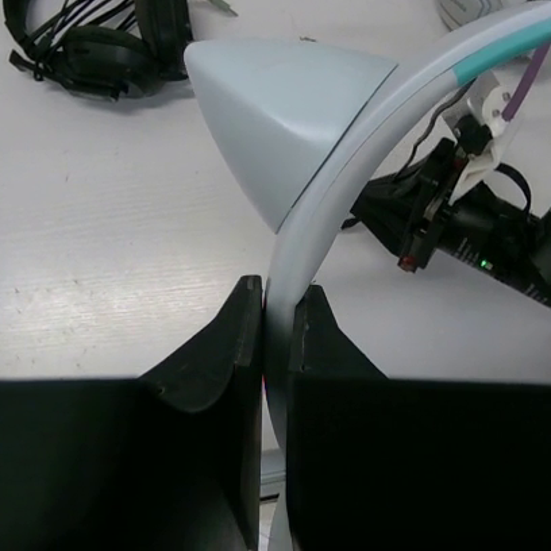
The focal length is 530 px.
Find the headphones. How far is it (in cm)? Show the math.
Position in the image: (96, 61)
Opposite edges: (4, 10), (187, 10)
Apparent size = 187 - 4 = 183 px
Physical size ≈ 16.8 cm
Distance = focal length × physical size / apparent size = 530 × 16.8 / 183 = 48.7 cm
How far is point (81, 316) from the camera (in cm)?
47.2
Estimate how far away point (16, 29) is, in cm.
47.6
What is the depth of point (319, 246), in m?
0.120
